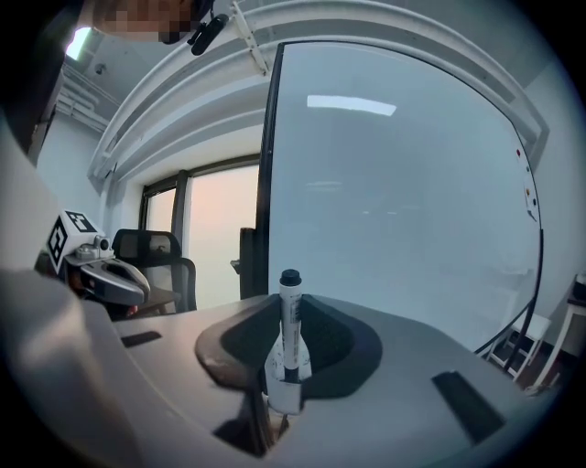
Relative to the camera, is the point at (271, 169) nearer than the point at (170, 216)? Answer yes or no. Yes
Quick one: the point at (294, 260) nearer the lens than the point at (219, 188)? Answer yes or no. Yes
Give me the depth of the point at (342, 186). Give it in inches. Answer in a sentence. The camera is separated from the point at (342, 186) by 6.9 inches.
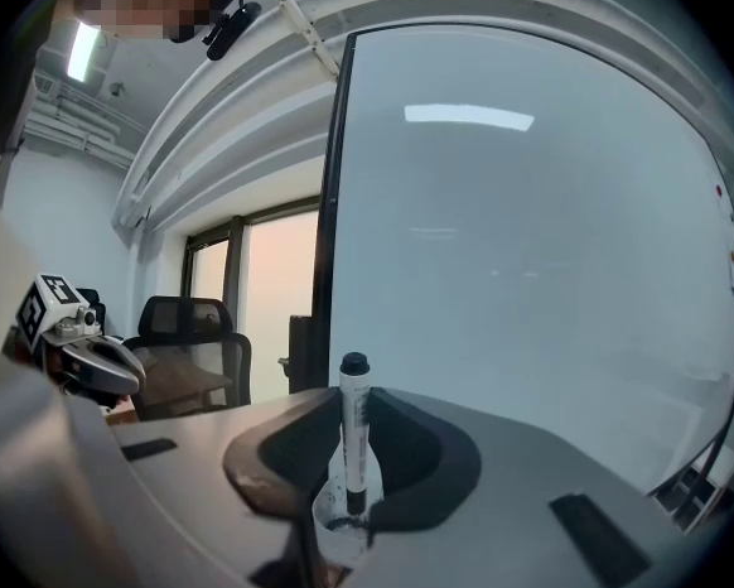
Relative to the camera, is the point at (299, 226) nearer than the point at (392, 362)? Answer yes or no. No
Quick one: the point at (450, 139) nearer the lens than the point at (202, 189)? Answer yes or no. Yes
Give me the depth of the point at (503, 154). Give it in inches. Answer in a sentence. The camera is separated from the point at (503, 154) by 5.4 inches.
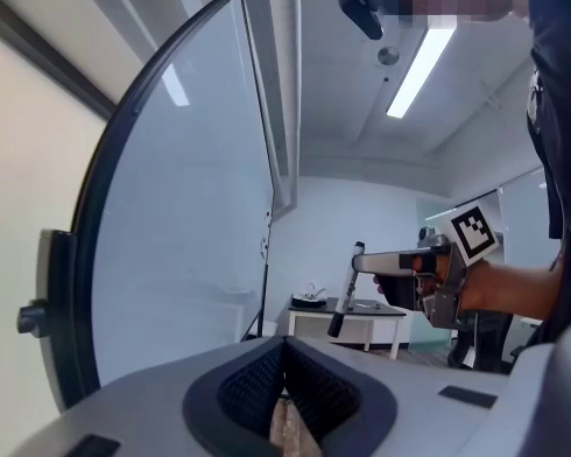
Relative to the camera, is the point at (133, 157) nearer than the point at (273, 110)? Answer yes or no. Yes
Quick one: the point at (369, 366) nearer the lens than the point at (272, 267)? Answer yes or no. Yes
Give me the depth of the point at (388, 329). Give it in inches. Answer in a sentence. The camera is separated from the point at (388, 329) by 82.9 inches.
